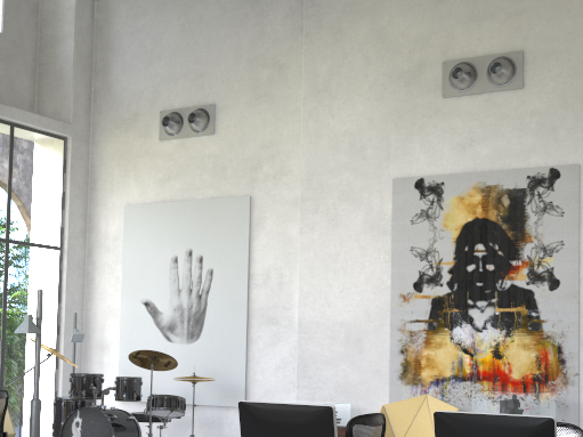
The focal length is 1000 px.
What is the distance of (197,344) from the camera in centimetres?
1456

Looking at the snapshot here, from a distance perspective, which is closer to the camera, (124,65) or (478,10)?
(478,10)

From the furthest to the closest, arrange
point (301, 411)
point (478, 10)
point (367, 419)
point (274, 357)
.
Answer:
point (274, 357), point (478, 10), point (367, 419), point (301, 411)

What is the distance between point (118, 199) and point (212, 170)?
183 centimetres

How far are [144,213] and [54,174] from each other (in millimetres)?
22780

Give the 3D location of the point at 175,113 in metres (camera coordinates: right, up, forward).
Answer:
(-1.76, 1.58, 15.26)

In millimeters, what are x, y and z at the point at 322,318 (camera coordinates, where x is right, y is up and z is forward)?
(403, -1318, 13076)

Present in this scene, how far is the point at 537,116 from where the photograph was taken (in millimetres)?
11938

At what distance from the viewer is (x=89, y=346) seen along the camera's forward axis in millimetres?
15663

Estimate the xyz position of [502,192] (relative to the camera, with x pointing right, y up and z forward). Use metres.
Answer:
(2.52, 0.31, 12.02)

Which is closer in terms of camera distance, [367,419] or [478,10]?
[367,419]

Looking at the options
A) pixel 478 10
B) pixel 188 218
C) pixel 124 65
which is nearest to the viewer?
pixel 478 10

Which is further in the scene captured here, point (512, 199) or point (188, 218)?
point (188, 218)

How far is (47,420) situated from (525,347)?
26971 millimetres

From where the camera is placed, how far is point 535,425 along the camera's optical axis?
544cm

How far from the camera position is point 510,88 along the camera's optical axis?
1214 centimetres

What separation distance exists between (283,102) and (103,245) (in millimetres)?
3802

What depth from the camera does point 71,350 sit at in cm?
1551

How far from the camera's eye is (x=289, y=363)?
13.8 meters

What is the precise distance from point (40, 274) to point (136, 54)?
21625 mm

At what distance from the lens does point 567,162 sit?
38.3ft

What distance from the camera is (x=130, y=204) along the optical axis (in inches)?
614

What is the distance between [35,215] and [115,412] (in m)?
24.5
